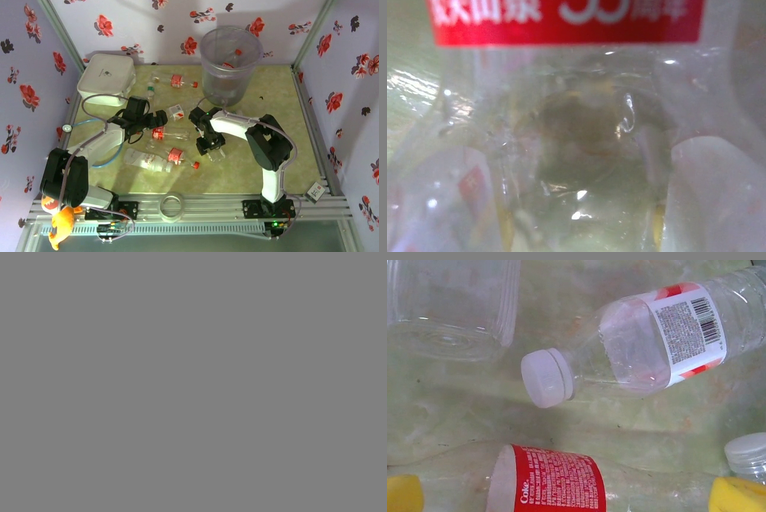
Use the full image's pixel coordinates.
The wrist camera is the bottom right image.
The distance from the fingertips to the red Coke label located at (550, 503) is 4.1 cm.
